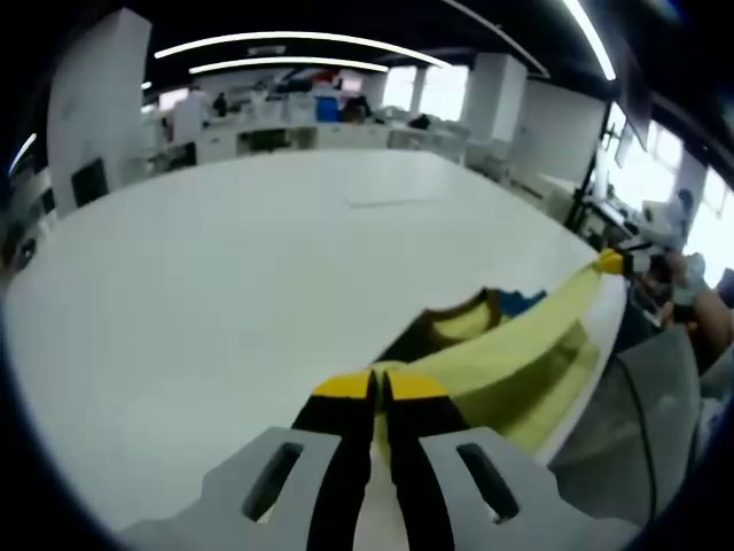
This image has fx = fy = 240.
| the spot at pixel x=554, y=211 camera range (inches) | 70.5 |
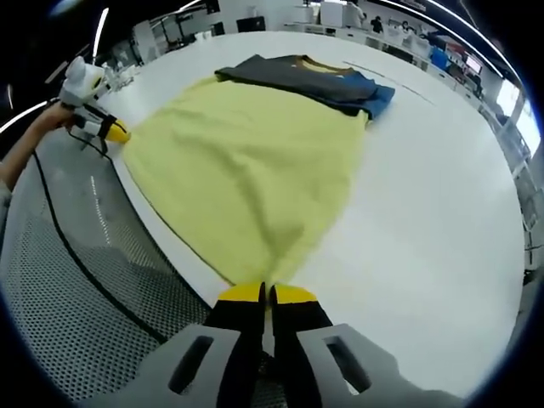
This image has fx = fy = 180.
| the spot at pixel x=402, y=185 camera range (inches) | 5.8 |
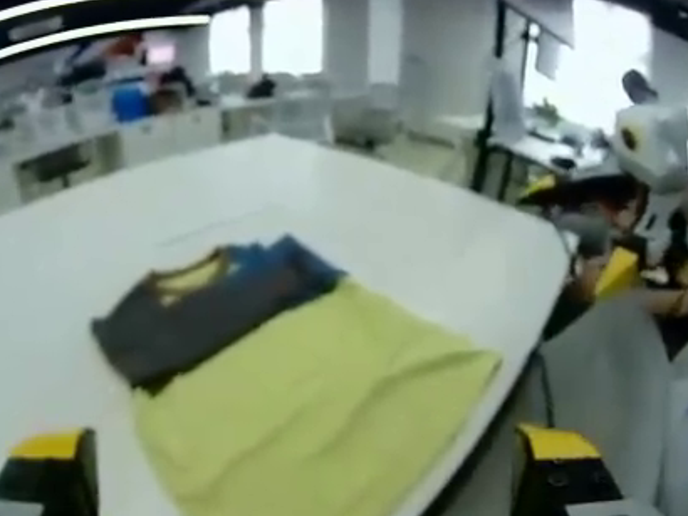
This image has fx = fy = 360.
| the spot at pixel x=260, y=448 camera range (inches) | 10.9 |
